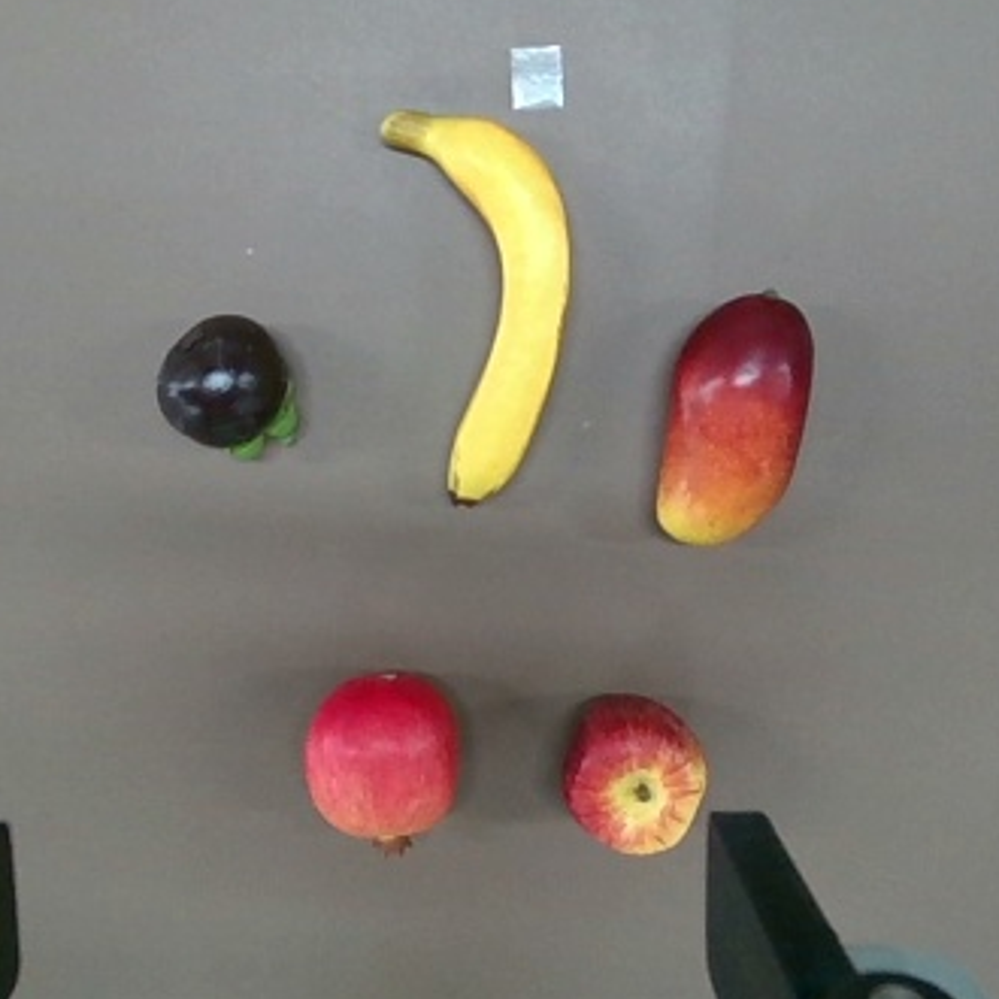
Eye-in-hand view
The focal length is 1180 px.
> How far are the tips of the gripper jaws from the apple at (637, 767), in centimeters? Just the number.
41.4
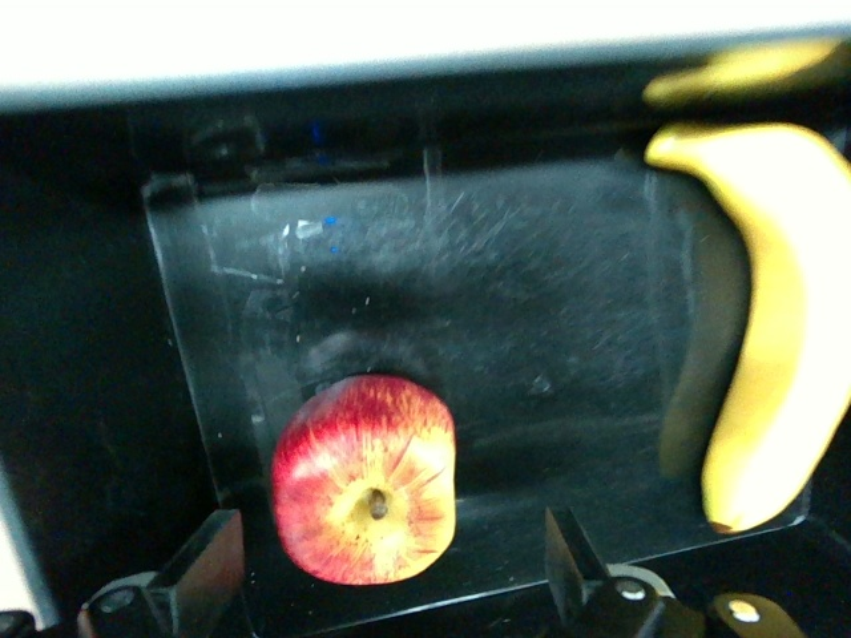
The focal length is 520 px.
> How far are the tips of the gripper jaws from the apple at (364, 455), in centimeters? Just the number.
2.3
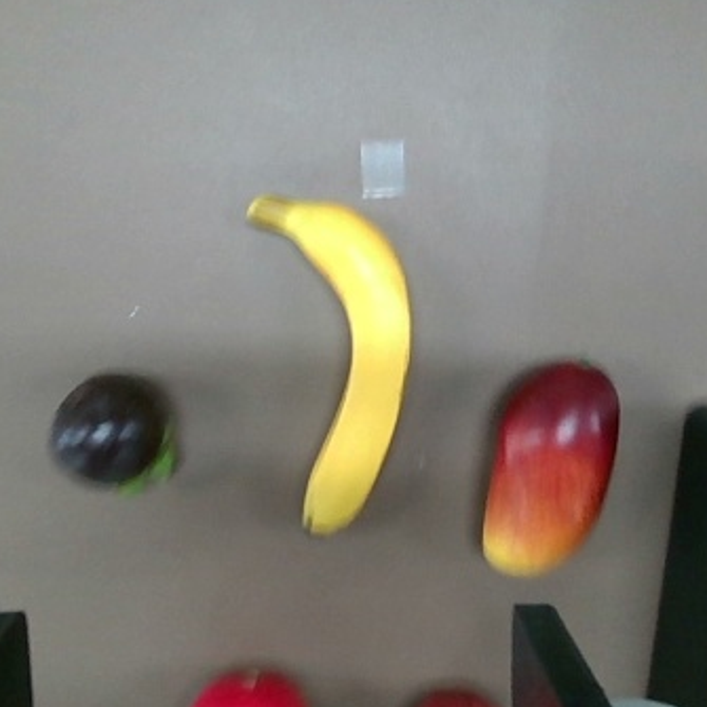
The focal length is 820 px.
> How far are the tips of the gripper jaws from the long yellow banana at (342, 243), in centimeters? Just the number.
28.7
